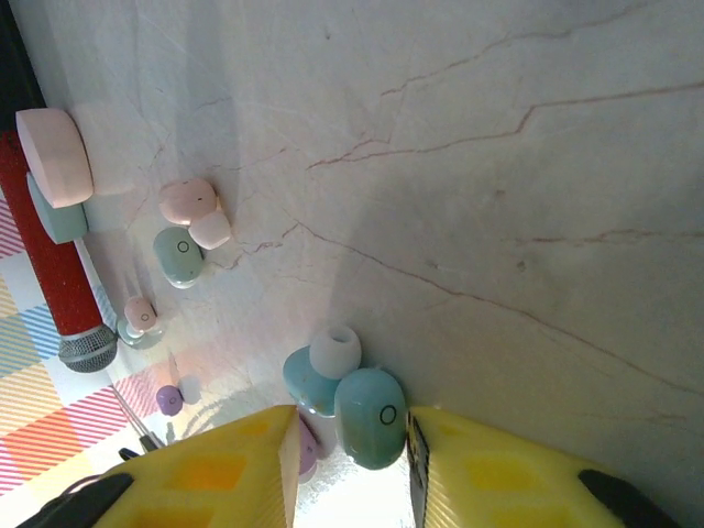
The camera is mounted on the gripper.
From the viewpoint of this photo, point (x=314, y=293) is 110 millimeters away.
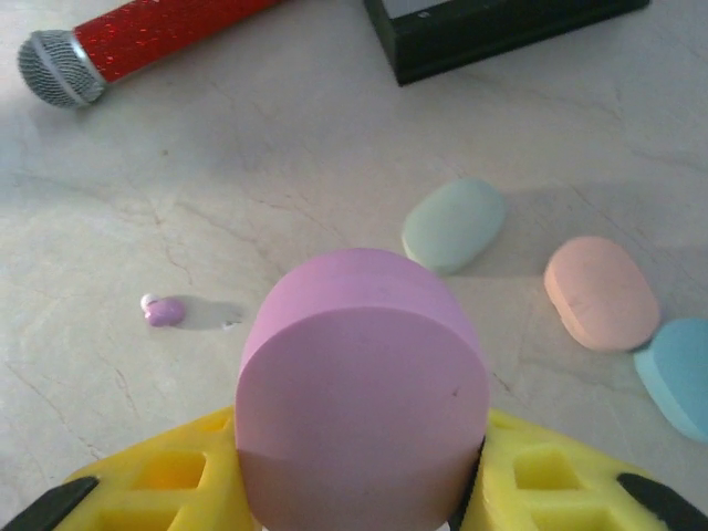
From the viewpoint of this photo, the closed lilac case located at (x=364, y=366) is 59 millimeters away.
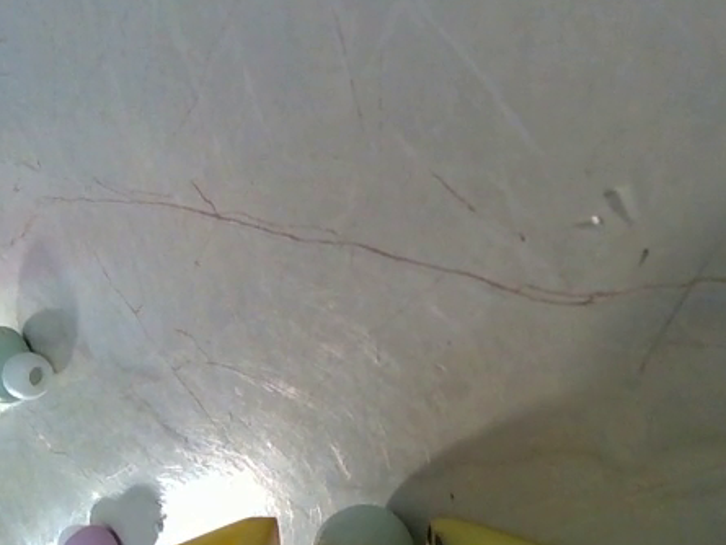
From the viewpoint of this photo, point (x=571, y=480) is 73 millimeters away.
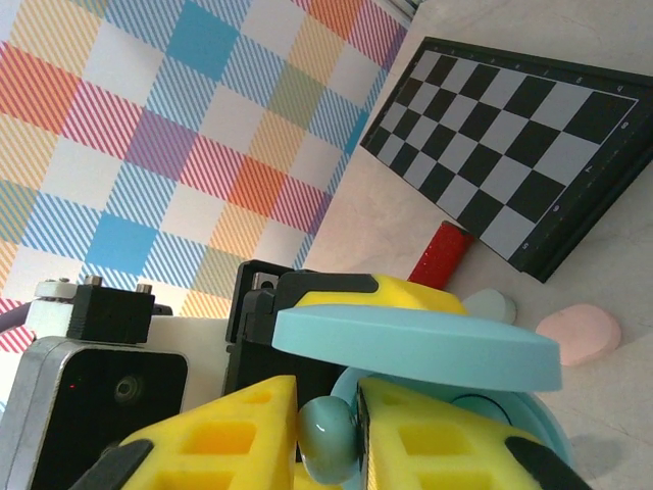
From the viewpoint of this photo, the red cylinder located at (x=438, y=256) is 443 millimeters away.
